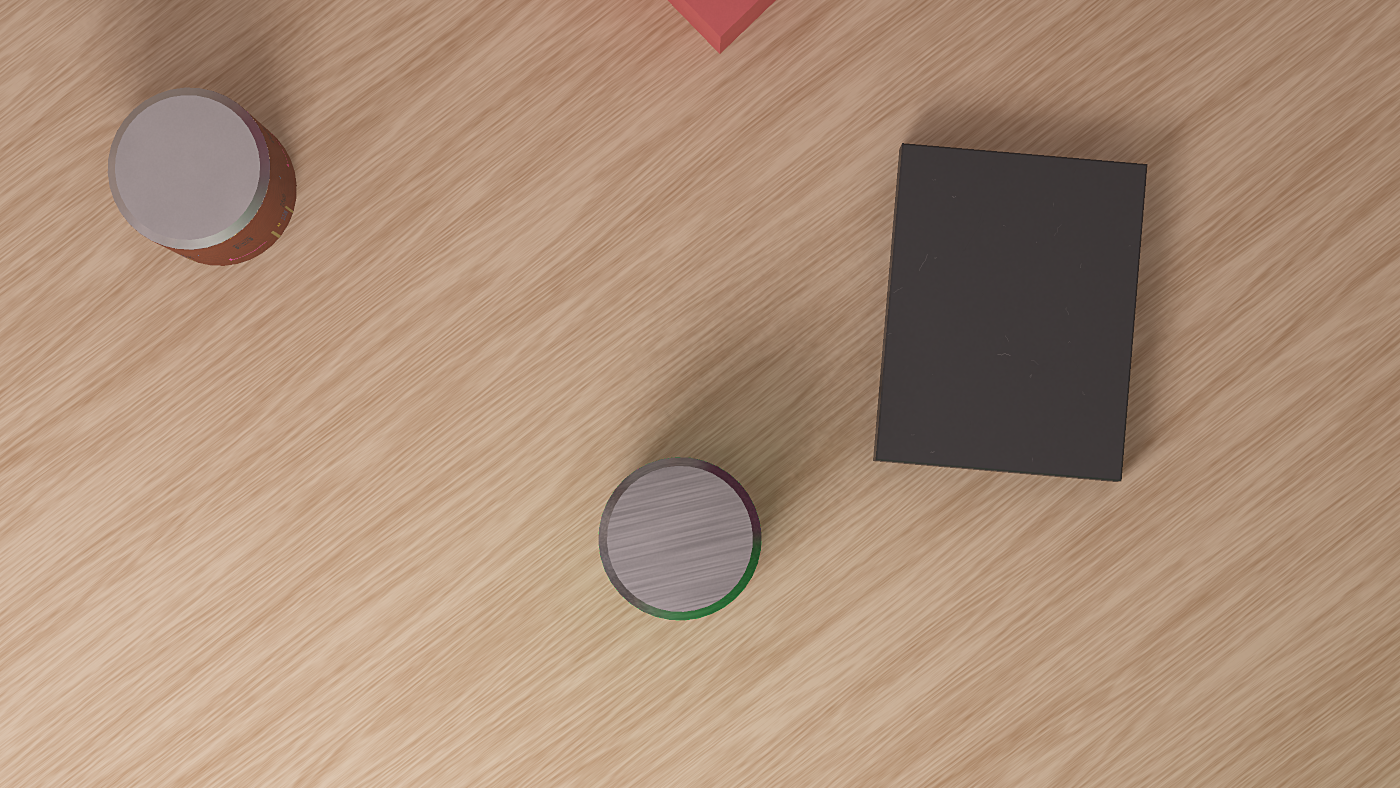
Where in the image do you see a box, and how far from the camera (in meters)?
(1010, 312), 1.629 meters

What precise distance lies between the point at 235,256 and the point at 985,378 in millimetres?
362

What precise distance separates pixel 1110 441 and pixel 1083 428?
1.4 cm

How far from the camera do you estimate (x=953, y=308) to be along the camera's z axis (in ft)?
5.346

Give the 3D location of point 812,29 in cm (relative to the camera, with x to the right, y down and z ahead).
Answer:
(5.5, -17.8, 166.1)

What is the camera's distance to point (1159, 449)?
165.3 cm

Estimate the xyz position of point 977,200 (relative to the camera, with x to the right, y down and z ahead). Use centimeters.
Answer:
(13.3, -9.3, 163.1)

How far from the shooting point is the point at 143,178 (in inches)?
60.95

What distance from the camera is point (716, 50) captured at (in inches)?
65.33

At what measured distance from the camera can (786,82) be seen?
166.0 cm

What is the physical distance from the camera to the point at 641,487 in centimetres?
154.3

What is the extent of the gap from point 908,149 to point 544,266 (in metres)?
0.185

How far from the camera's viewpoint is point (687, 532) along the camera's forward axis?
5.059 ft

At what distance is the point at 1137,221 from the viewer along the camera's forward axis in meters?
1.631

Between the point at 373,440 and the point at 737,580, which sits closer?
the point at 737,580

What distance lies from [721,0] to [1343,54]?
1.015 ft

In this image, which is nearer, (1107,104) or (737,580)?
(737,580)
